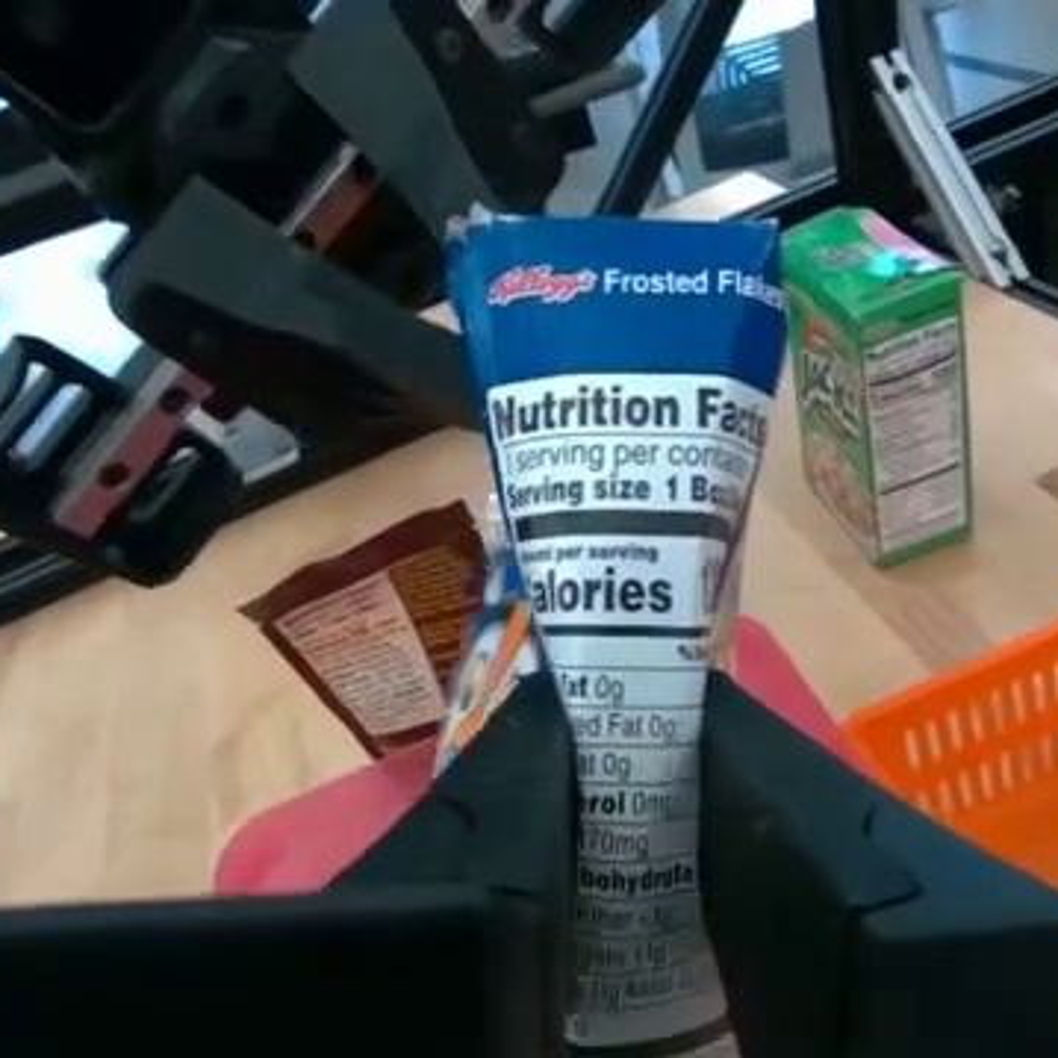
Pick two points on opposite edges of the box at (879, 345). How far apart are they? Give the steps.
Physical size: about 13.7 cm
Edge pixels: (865, 210), (903, 558)
Size in the image = sqrt((903 - 865)^2 + (558 - 210)^2) = 350 px
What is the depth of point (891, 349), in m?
0.328
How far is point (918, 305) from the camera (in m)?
0.321
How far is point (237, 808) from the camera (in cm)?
40.0
